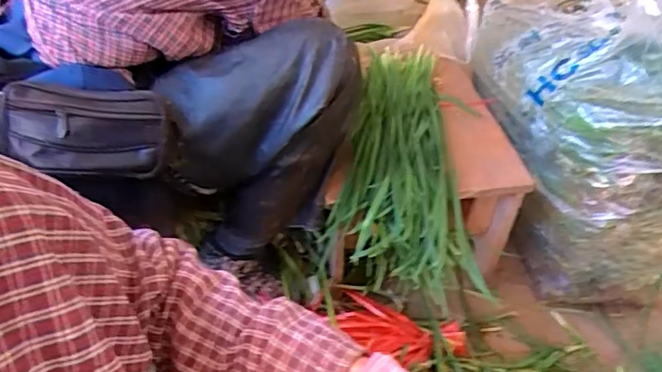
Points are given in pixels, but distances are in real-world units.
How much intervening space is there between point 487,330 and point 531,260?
16.1 centimetres

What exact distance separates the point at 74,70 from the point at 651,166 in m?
0.774

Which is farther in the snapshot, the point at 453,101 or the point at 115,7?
the point at 453,101

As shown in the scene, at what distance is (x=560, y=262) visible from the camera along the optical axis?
0.937m

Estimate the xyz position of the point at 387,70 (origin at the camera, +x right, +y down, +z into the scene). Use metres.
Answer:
(0.101, -0.207, 0.989)

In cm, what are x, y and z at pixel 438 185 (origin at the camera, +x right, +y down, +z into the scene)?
(15.8, -0.1, 81.2)

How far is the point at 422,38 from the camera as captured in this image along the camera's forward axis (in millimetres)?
1060

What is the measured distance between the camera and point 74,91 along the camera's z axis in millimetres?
593

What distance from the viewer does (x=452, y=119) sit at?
36.87 inches

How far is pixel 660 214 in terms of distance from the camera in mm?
826

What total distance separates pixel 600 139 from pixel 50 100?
72.3 centimetres

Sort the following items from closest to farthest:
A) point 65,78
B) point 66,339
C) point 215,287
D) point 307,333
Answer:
point 66,339, point 307,333, point 215,287, point 65,78

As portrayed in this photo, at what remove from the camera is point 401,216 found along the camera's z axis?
0.746m

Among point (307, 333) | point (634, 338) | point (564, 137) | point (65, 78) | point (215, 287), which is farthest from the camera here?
point (634, 338)

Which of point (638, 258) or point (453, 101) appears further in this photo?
point (453, 101)

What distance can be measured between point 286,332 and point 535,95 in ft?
2.205

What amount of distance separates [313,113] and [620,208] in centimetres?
49.9

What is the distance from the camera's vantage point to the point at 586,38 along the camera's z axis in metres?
0.892

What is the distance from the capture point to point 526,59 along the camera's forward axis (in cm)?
93.8

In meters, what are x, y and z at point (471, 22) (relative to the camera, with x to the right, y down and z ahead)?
(0.287, -0.334, 1.129)

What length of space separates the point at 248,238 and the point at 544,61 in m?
0.560

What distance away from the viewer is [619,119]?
0.781 metres

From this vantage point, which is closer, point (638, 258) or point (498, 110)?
point (638, 258)
